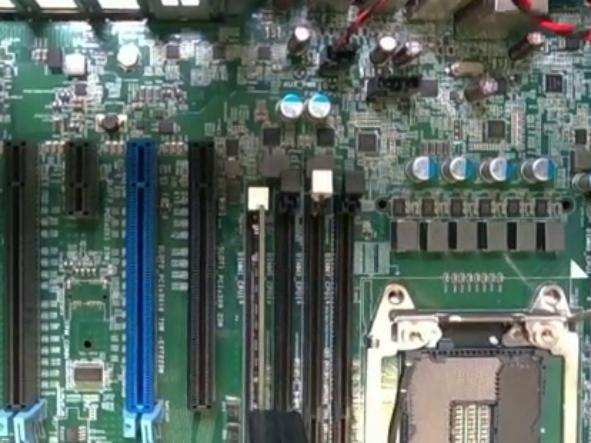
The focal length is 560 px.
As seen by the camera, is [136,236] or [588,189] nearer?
[136,236]

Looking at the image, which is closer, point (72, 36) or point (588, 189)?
point (72, 36)

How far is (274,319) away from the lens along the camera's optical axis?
195mm

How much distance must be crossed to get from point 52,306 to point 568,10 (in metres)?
0.210

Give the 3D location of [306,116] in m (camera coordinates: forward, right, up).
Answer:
(0.193, 0.003, 0.036)

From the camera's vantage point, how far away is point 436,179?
0.669 feet

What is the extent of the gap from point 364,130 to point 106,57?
93 millimetres

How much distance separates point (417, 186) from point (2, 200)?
0.474 feet

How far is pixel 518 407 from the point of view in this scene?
207 millimetres

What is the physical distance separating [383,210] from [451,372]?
6.2cm

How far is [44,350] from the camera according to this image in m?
0.187

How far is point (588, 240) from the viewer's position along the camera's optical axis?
0.695 feet

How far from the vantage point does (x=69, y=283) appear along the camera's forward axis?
0.613ft

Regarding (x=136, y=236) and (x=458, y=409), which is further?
(x=458, y=409)

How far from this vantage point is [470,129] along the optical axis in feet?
0.674

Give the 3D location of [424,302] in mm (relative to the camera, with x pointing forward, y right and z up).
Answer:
(204, 45, -28)

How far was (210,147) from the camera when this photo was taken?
183mm

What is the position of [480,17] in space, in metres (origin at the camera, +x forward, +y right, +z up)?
(0.185, 0.058, 0.065)

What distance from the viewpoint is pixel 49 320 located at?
0.187 metres

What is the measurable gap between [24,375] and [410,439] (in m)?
0.135
